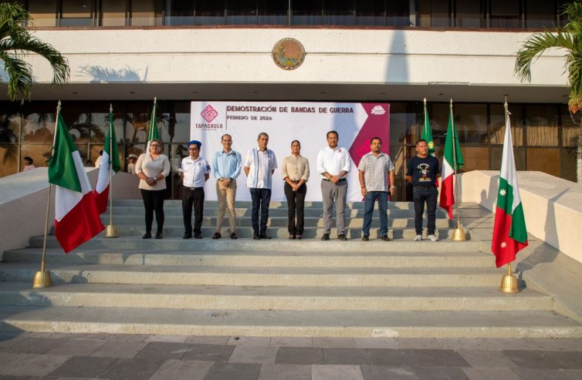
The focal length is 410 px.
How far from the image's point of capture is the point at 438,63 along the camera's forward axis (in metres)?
12.9

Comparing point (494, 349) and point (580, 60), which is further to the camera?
point (580, 60)

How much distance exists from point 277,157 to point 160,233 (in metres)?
4.43

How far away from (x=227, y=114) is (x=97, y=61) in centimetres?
526

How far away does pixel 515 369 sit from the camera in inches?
149

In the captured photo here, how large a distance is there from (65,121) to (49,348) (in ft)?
43.9

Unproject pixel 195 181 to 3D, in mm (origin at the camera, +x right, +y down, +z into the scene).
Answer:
(-1745, -155, 7561)

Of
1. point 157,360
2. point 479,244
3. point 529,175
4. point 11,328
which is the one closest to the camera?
point 157,360

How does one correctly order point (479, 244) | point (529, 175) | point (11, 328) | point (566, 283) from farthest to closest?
1. point (529, 175)
2. point (479, 244)
3. point (566, 283)
4. point (11, 328)

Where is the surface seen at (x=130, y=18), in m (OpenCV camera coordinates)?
(-5.68, -6.08, 14.59)

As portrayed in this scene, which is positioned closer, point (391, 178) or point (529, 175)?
point (391, 178)

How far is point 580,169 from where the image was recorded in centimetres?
1156

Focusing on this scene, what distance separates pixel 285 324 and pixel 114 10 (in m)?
14.1

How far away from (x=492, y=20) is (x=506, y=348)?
43.6 feet

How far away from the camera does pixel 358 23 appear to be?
1411 centimetres

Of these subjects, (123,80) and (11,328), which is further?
(123,80)

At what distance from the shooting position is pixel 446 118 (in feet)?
50.2

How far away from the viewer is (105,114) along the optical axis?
50.9ft

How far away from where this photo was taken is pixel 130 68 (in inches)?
511

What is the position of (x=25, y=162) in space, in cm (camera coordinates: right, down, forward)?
(-824, -86, 1283)

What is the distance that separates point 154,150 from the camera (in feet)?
25.2

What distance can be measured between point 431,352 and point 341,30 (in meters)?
10.9

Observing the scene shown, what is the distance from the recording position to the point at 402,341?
4.49m
